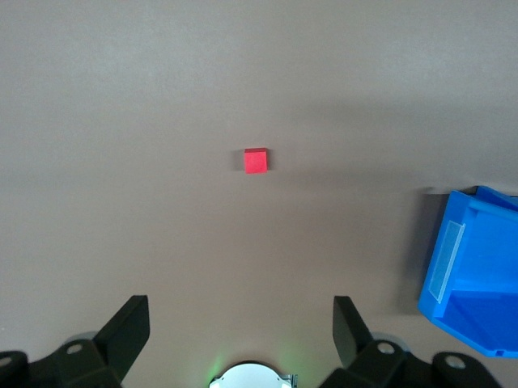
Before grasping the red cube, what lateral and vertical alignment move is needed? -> right by 0.1 cm / up by 8.4 cm
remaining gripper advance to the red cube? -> 35.1 cm
